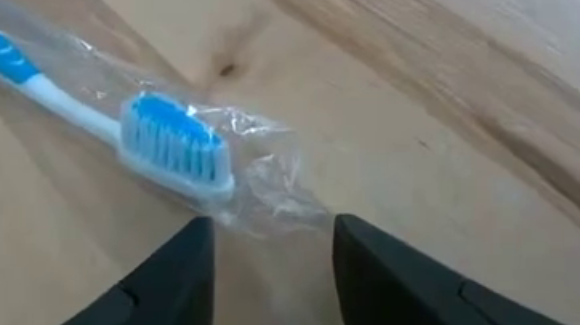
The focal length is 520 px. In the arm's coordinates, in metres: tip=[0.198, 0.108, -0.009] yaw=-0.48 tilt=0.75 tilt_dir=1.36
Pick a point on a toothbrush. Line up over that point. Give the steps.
Toothbrush: pixel (170, 148)
Spot straight below the gripper: (290, 249)
Offset right in the picture ≈ -0.025 m
Offset up in the picture ≈ 0.022 m
Picture right, in the arm's axes = (cos(yaw), sin(yaw)) = (cos(-0.48), sin(-0.48)) = (0.887, -0.462)
Picture up, in the arm's axes = (-sin(yaw), cos(yaw)) = (0.462, 0.887)
Move = offset right × picture right + offset up × picture up = -0.025 × (0.887, -0.462) + 0.022 × (0.462, 0.887) = (-0.012, 0.031) m
Target = tip + move = (0.198, 0.108) + (-0.012, 0.031) = (0.186, 0.139) m
Length of the move = √((-0.012)² + 0.031²) = 0.033 m
Lined up before the move (within 0.02 m)? 0.033 ≥ 0.02, so no
